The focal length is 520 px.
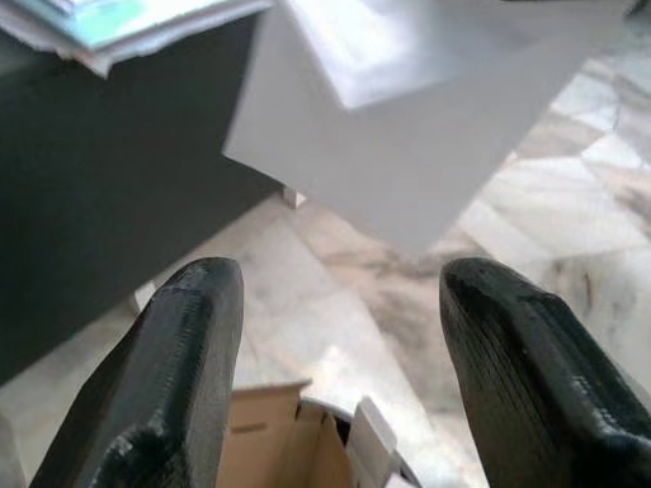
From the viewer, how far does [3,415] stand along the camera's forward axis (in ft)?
2.562

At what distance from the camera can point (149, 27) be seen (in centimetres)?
41.2

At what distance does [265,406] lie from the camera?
1.578 ft

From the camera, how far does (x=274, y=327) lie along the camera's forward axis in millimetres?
908

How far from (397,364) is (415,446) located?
138mm

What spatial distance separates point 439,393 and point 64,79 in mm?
718

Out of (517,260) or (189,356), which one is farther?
(517,260)

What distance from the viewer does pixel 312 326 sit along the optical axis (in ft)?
3.005

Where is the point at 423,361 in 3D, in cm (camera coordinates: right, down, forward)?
(16.8, 20.3, 89.6)

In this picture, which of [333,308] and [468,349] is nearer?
[468,349]

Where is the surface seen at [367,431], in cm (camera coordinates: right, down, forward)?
(3.7, 16.9, 46.4)

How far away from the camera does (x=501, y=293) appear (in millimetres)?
81

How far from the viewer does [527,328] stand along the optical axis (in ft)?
0.233

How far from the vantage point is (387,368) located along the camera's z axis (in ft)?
2.889

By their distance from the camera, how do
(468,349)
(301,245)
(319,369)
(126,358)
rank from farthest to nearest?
1. (301,245)
2. (319,369)
3. (468,349)
4. (126,358)

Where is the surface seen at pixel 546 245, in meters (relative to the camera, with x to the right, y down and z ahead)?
(0.463, 0.002, 1.093)

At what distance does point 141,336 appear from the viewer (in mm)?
66

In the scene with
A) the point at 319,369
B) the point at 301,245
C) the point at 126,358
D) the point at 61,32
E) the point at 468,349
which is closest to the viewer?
the point at 126,358

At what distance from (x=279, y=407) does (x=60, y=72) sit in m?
0.361

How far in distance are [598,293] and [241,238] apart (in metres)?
0.712

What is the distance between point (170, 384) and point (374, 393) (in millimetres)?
830

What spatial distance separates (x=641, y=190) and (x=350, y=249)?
744 millimetres

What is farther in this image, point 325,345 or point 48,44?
point 325,345
